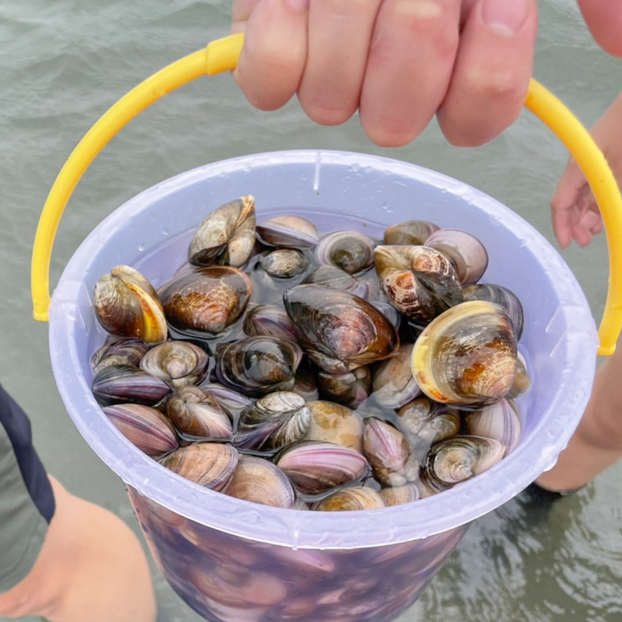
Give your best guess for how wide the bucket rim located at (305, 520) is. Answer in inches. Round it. Close to 6 in.
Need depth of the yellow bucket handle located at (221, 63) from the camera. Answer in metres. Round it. Depth: 0.22 m.
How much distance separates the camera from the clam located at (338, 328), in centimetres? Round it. 28 cm from the camera.
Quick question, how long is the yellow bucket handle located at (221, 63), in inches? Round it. 5 in, roughly.
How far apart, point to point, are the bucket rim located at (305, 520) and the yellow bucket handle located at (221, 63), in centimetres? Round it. It's about 11 cm.
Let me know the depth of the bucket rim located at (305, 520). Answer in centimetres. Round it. Somewhere near 24 cm.
